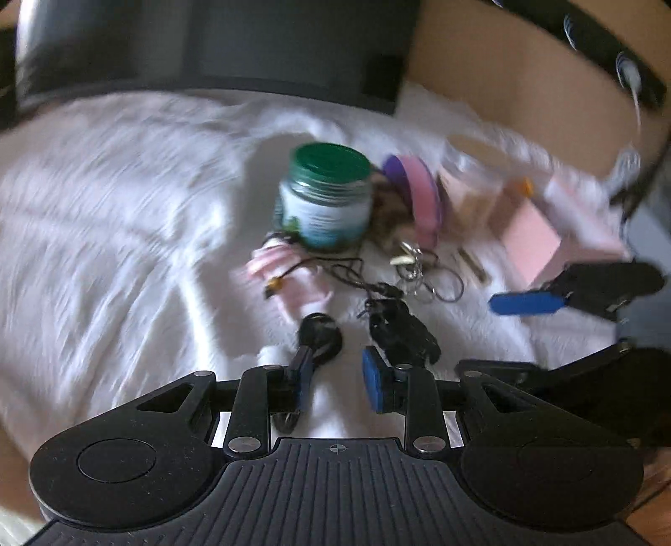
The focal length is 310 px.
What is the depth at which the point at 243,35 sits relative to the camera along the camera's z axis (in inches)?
11.07

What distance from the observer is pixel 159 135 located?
0.288 m

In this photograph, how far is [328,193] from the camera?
0.223 meters

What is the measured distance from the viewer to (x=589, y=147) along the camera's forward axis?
0.414 metres

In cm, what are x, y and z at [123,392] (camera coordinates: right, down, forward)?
(-13.4, 7.0, 15.4)

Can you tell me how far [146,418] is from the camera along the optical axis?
6.1 centimetres

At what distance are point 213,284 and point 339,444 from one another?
0.187 metres

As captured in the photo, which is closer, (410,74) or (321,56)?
(321,56)

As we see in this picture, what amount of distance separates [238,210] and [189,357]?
133mm

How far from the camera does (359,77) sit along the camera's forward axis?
0.311 m

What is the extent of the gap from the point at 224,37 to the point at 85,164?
0.223 m

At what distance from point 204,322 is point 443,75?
47.8 centimetres

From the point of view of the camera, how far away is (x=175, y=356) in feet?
0.602

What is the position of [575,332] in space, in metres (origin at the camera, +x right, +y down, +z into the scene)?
(0.257, 0.058, 0.268)

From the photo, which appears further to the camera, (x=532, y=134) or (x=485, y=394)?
(x=532, y=134)

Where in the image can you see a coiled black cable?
(319,336)

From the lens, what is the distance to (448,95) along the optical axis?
42.4 cm

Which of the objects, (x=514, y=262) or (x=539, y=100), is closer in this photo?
(x=514, y=262)
